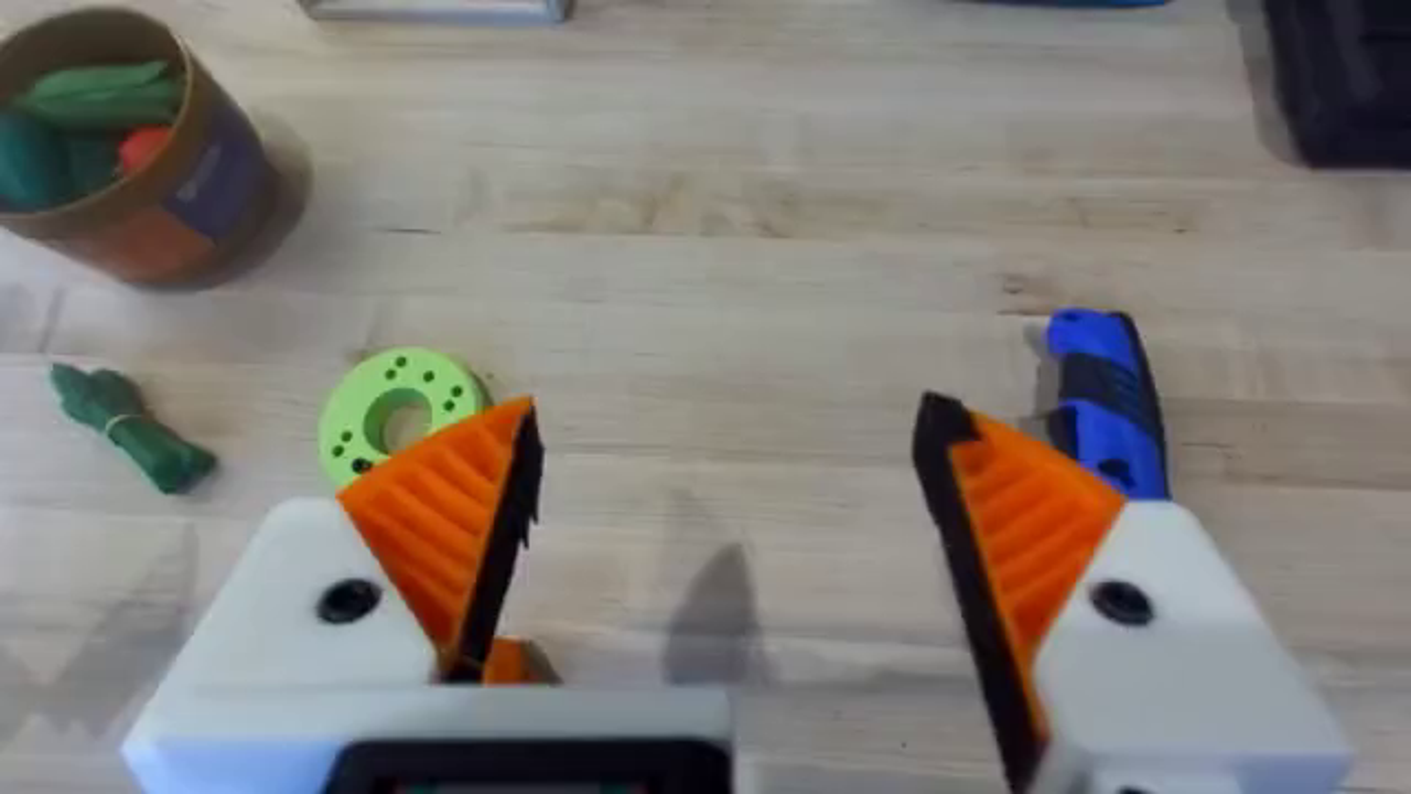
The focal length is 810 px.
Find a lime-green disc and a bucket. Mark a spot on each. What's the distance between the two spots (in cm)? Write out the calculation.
Lime-green disc: at (408, 376), depth ≈ 44.0 cm
Bucket: at (164, 223), depth ≈ 43.2 cm
Difference across the image ≈ 15.3 cm
Depth difference = 44.0 − 43.2 = 0.8 cm
Distance = √(difference across the image² + depth difference²) = √(15.3² + 0.8²) = 15.3 cm
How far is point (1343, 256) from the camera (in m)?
0.449
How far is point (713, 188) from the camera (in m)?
0.491
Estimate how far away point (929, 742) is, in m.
0.378
